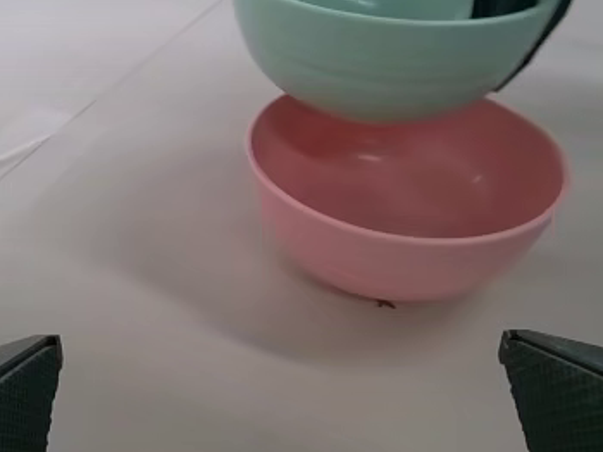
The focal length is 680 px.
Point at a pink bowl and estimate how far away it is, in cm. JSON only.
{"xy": [417, 211], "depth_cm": 32.2}
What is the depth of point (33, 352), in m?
0.094
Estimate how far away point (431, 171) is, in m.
0.325
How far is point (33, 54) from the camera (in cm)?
49.6
